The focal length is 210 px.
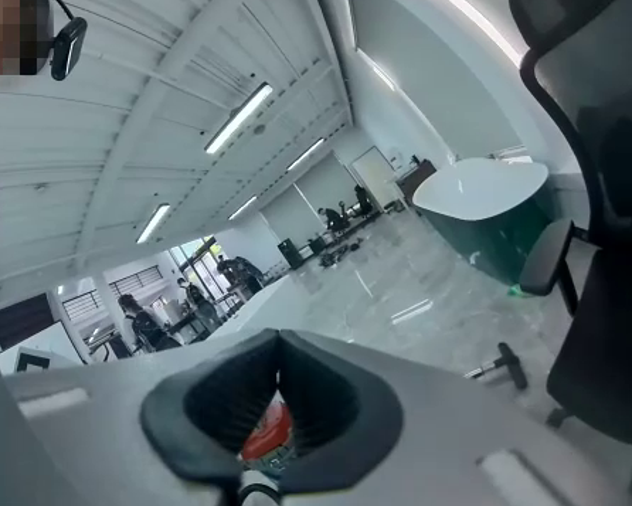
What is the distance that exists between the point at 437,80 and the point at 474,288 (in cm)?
181.4

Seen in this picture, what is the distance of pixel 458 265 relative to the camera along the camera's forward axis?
1.712m

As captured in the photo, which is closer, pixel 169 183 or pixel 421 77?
pixel 421 77

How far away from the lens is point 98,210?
6.220 ft

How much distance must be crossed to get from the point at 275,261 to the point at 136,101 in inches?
178.58

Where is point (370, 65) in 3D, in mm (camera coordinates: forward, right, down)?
(2240, 841, -2461)

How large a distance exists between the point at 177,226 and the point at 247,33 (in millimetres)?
4236

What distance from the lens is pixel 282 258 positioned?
5.473m

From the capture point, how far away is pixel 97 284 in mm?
2991

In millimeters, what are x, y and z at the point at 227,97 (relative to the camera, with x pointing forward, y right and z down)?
(2121, -1078, -1987)

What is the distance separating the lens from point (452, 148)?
2246 millimetres

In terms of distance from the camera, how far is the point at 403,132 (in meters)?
3.072

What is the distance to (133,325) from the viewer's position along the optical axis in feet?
6.820

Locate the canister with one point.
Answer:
[267,434]

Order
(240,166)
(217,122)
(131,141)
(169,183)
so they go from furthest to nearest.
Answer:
(240,166)
(169,183)
(217,122)
(131,141)

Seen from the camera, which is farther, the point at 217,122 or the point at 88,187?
the point at 217,122

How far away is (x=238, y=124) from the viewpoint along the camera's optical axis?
89.96 inches

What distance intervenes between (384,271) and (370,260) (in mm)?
757

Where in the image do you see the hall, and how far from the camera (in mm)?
(152,323), 2210 mm
